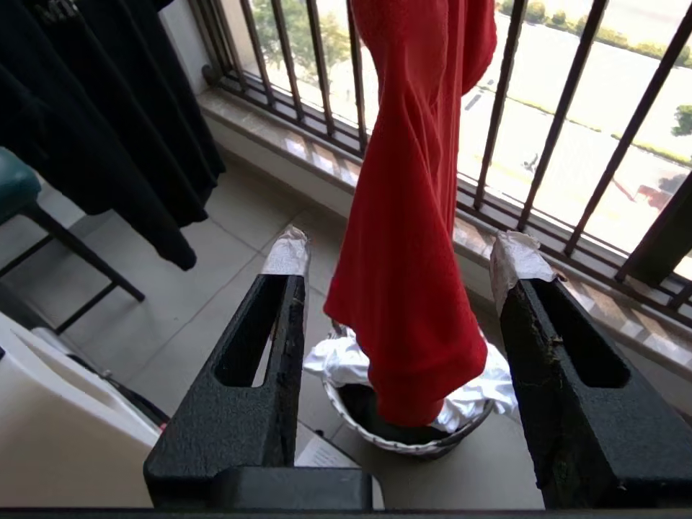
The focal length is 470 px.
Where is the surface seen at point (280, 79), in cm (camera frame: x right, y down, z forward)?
(-21.6, -60.2, 156.1)

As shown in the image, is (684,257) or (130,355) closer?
(684,257)

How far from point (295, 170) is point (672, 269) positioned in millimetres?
1117

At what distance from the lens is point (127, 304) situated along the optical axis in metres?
1.617

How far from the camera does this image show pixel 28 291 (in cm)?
165.4

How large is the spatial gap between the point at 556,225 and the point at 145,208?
965mm

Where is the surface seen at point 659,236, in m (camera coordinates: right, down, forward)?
(0.658, -0.049, 0.937)

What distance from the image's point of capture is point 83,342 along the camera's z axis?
5.120ft

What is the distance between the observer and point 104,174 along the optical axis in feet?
2.628

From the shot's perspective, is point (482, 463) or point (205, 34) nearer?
point (482, 463)

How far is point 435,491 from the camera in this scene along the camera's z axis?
1.068 m

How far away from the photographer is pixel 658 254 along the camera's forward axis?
972 millimetres

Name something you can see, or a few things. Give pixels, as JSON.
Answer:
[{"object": "laundry basket", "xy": [405, 444]}, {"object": "garment", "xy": [405, 287]}]

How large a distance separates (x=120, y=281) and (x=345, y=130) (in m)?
0.866

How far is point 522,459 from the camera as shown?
3.527 ft

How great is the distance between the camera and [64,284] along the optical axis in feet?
5.431

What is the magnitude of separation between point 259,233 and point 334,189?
36.1 cm
